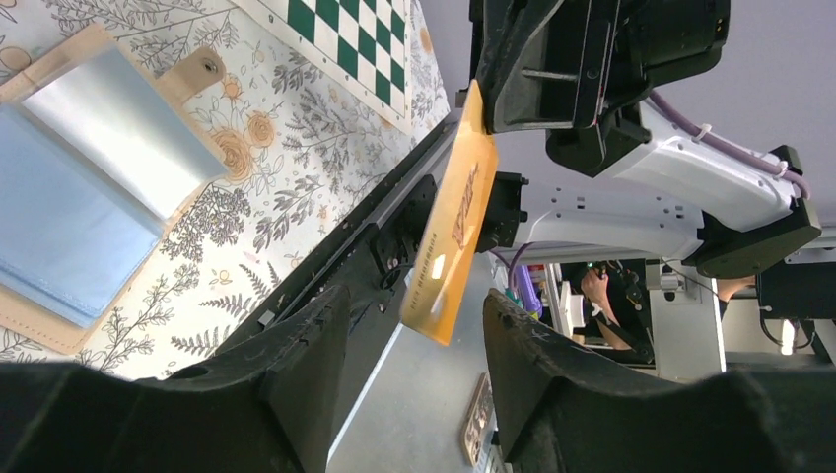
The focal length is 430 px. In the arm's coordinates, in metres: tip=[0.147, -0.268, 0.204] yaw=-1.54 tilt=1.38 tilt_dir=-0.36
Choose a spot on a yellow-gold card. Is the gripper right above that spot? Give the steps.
Yellow-gold card: pixel (431, 304)
Where the gripper would land: (413, 294)
Gap right in the picture ≈ 0.005 m
Gap up in the picture ≈ -0.003 m
Picture right, in the arm's axes = (cos(yaw), sin(yaw)) = (cos(-1.54), sin(-1.54)) = (0.031, -1.000)
Picture up, in the arm's axes = (-sin(yaw), cos(yaw)) = (1.000, 0.031)
Move = gap right × picture right + gap up × picture up = 0.005 × (0.031, -1.000) + (-0.003) × (1.000, 0.031) = (-0.003, -0.005) m
Goal = tip + move = (0.147, -0.268) + (-0.003, -0.005) = (0.144, -0.273) m
Distance to move = √((-0.003)² + (-0.005)²) = 0.006 m
Lined up (within 0.02 m)? 0.006 < 0.02, so yes
